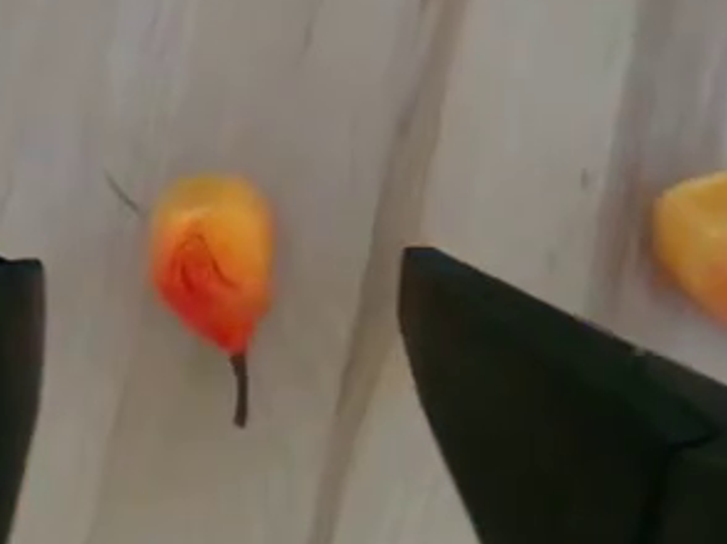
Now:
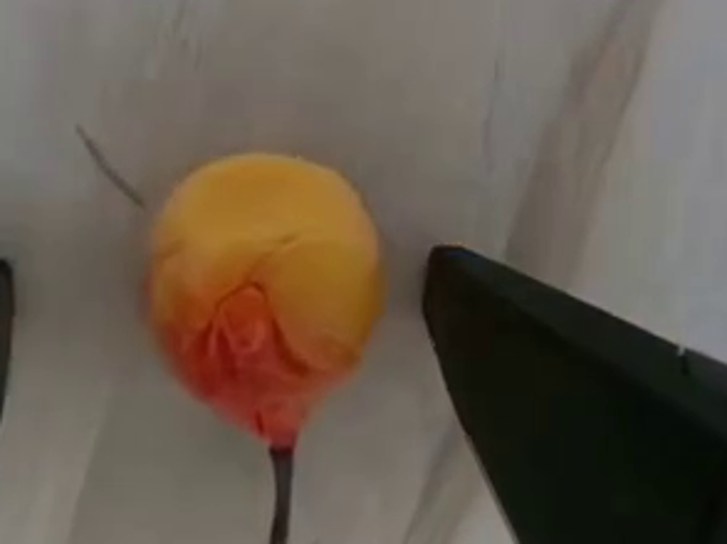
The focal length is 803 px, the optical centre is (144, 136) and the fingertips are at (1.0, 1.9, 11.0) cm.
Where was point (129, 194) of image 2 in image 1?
[135, 208]
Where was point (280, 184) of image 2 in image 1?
[217, 186]
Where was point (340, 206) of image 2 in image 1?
[250, 198]
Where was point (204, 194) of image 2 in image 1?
[174, 197]
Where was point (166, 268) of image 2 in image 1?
[154, 240]
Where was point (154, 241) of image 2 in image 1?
[149, 228]
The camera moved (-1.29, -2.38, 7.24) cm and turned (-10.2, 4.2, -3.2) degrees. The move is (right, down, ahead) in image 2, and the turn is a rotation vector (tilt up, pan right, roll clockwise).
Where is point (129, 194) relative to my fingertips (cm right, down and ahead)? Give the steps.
In image 1: (135, 208)
Lens distortion: small
Corrected for the turn = (135, 208) rotated by (10.2, -4.2, 3.2) degrees = (76, 62)
Shift in y = 62 - 194 = -132 px
Pixels from centre = 62 - 136 = -74 px
Depth = (focal length · move down - pixels from centre · move ahead) / shift = (803 · (-2.38) - (-74) · 7.24) / (-132) = (-1911.14 - (-535.76)) / (-132) = -1375.38 / (-132) = 10.4 cm
Right of the camera = (x - centre x) · depth / focal length = (129 - 144) · 10.4 / 803 = -0.2 cm
Down from the camera = (y - centre y) · depth / focal length = (194 - 136) · 10.4 / 803 = 0.8 cm
From the fingertips = (right, down, depth) - fingertips = (-0.2, 0.8, 10.4) - (1.0, 1.9, 11.0) = (-1.2, -1.1, -0.6) cm
Would the fingertips close on that exact spot? maybe
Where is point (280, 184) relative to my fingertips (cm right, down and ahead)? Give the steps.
In image 1: (217, 186)
Lens distortion: small
Corrected for the turn = (217, 186) rotated by (10.2, -4.2, 3.2) degrees = (159, 45)
Shift in y = 45 - 184 = -139 px
Pixels from centre = 45 - 136 = -91 px
Depth = (focal length · move down - pixels from centre · move ahead) / shift = (803 · (-2.38) - (-91) · 7.24) / (-139) = (-1911.14 - (-658.84)) / (-139) = -1252.3 / (-139) = 9.0 cm
Right of the camera = (x - centre x) · depth / focal length = (280 - 144) · 9.0 / 803 = 1.5 cm
Down from the camera = (y - centre y) · depth / focal length = (184 - 136) · 9.0 / 803 = 0.5 cm
From the fingertips = (right, down, depth) - fingertips = (1.5, 0.5, 9.0) - (1.0, 1.9, 11.0) = (0.5, -1.4, -2.0) cm
Would the fingertips close on that exact spot? no
